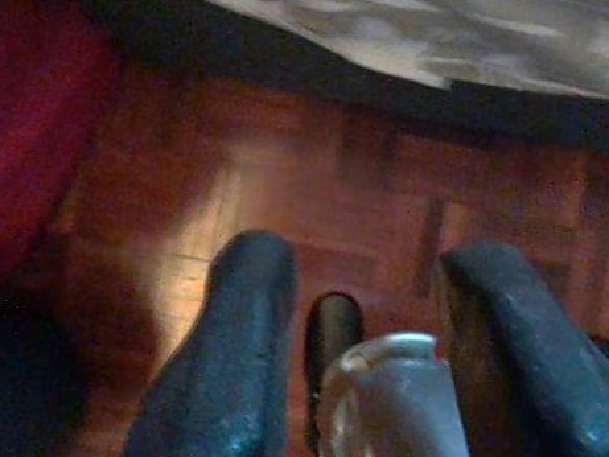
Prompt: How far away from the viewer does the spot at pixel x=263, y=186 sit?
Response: roughly 0.648 meters

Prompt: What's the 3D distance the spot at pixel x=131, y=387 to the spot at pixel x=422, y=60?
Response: roughly 0.494 meters

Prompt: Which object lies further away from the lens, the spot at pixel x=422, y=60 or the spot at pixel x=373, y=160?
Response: the spot at pixel x=373, y=160

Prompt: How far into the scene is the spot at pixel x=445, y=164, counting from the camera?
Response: roughly 0.654 meters

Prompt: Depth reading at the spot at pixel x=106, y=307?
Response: roughly 0.644 meters

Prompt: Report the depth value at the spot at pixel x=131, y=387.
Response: roughly 0.641 meters

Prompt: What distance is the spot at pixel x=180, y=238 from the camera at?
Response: roughly 0.645 meters

